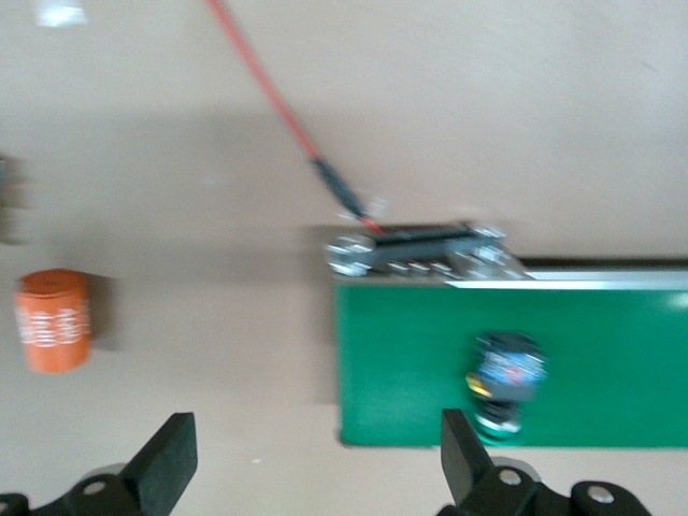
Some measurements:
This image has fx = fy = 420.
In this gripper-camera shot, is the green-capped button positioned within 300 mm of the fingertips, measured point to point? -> yes
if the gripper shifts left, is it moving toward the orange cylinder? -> yes
